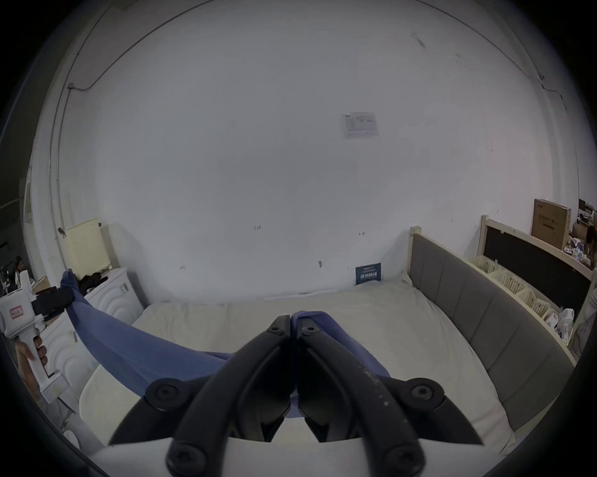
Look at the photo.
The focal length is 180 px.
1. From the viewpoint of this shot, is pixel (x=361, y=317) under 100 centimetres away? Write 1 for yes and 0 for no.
1
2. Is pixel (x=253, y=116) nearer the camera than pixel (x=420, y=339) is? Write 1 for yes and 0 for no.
0
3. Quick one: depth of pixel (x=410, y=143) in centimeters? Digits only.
87.3
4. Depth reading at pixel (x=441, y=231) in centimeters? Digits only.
103.0
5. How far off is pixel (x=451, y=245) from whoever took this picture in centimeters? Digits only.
105.7
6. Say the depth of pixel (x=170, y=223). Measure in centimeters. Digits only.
104.1
